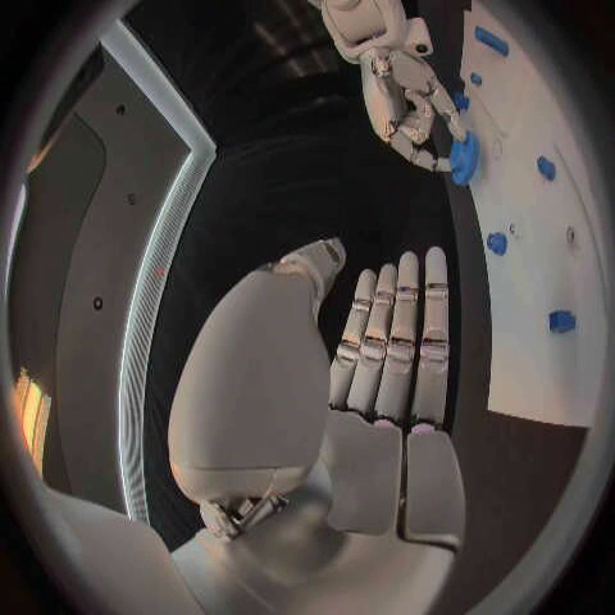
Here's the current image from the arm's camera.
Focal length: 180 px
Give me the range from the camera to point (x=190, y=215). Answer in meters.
1.018 meters
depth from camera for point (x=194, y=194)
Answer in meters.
1.075 meters
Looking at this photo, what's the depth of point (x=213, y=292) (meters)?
0.731 meters
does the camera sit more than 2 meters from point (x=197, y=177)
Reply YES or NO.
NO
